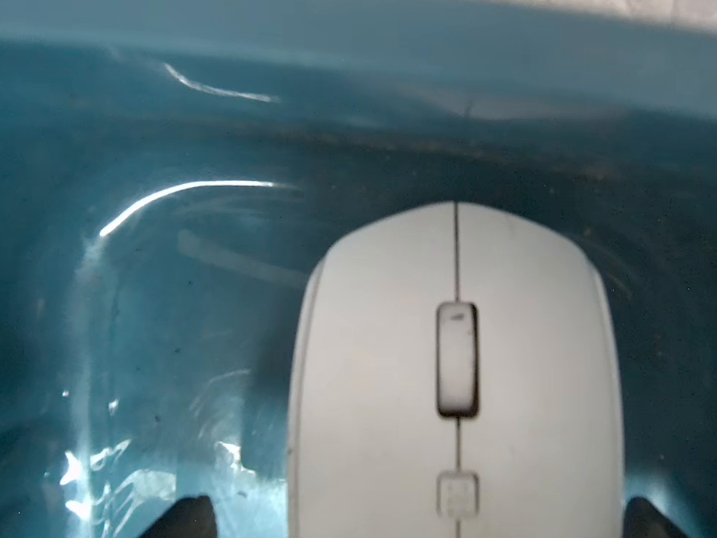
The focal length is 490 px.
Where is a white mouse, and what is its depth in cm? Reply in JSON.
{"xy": [423, 315], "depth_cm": 7.2}
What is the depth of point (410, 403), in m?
0.070
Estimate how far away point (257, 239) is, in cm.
10.1
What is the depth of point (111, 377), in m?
0.107
